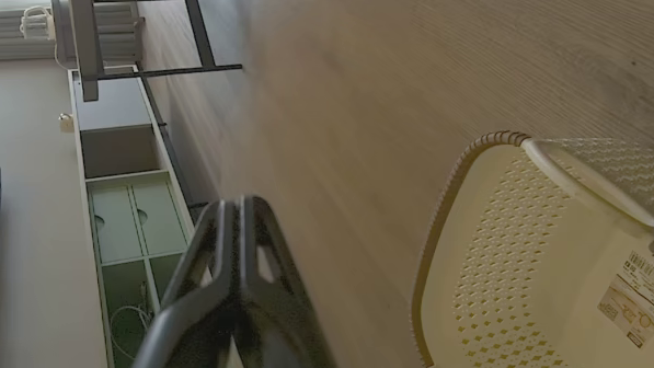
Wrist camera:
<question>Which one is more distant from the lens: the surface at (277, 108) or the surface at (15, 176)? Reply in plain English.</question>
<answer>the surface at (15, 176)</answer>
<question>Which one is more distant from the lens: the surface at (31, 113) or the surface at (320, 4)? Reply in plain English.</question>
<answer>the surface at (31, 113)</answer>
<question>Which one is more distant from the lens: the surface at (508, 345) or the surface at (337, 131)? Reply in plain English.</question>
<answer>the surface at (337, 131)</answer>
<question>what is distance of the surface at (33, 345) to the camera
Reply in plain English.</question>
<answer>Its depth is about 1.80 m.</answer>
<question>I'm wondering how far the surface at (15, 176) is from the surface at (31, 113). Reply in plain English.</question>
<answer>Estimated: 0.57 m.</answer>
